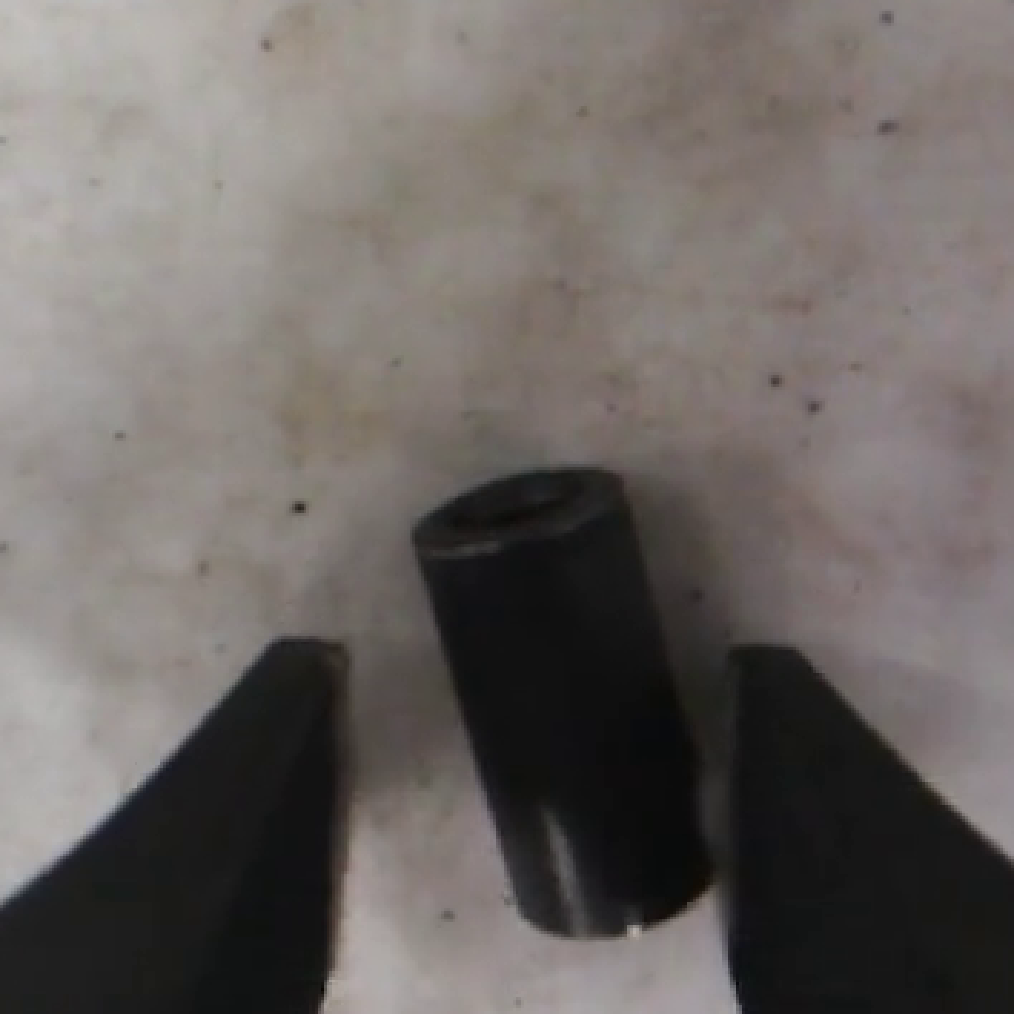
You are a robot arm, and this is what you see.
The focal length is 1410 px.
the short black sleeve located at <557, 728> - width ... 0.7 in
distance from camera to the bench located at <18, 141> ... 4.6 in
real length of the short black sleeve located at <557, 728> ... 1.4 in
measured depth of the short black sleeve located at <557, 728> ... 4.4 in
